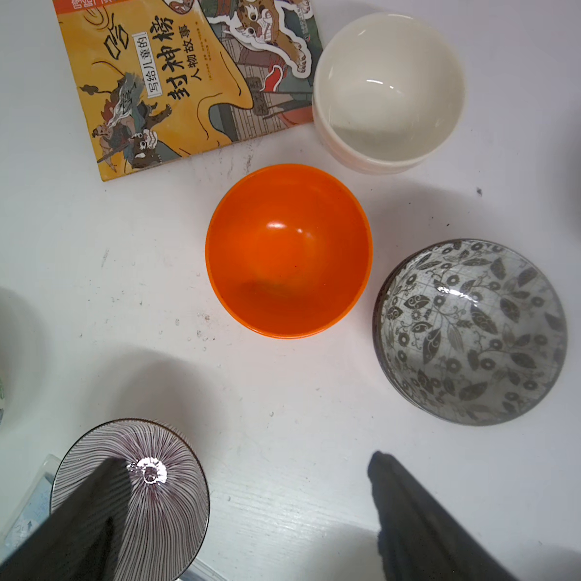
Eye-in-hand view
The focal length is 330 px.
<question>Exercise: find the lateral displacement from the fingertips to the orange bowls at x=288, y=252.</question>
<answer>Right: 1.2 inches</answer>
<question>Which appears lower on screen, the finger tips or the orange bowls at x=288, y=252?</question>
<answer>The finger tips</answer>
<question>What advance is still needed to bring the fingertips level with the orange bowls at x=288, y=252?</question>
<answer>7.6 inches</answer>
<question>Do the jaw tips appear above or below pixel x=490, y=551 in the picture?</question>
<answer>Above</answer>
